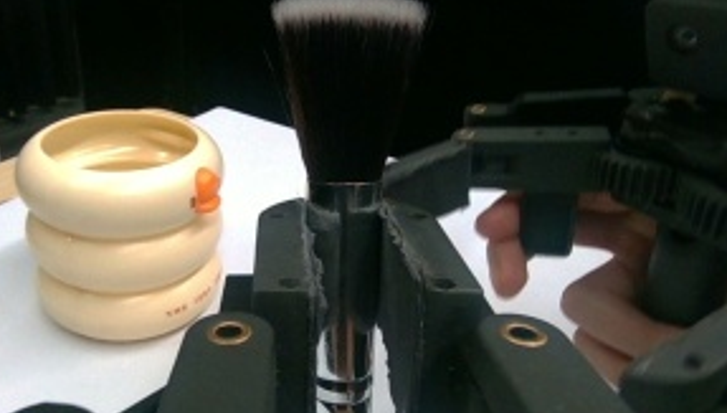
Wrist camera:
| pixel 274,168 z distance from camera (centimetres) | 47.9 |
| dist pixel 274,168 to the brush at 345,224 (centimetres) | 40.4 |
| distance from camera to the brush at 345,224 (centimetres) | 8.4 |
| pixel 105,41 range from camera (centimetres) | 142.8 |
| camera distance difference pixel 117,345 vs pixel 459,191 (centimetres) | 8.1 |
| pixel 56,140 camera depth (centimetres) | 26.9 |
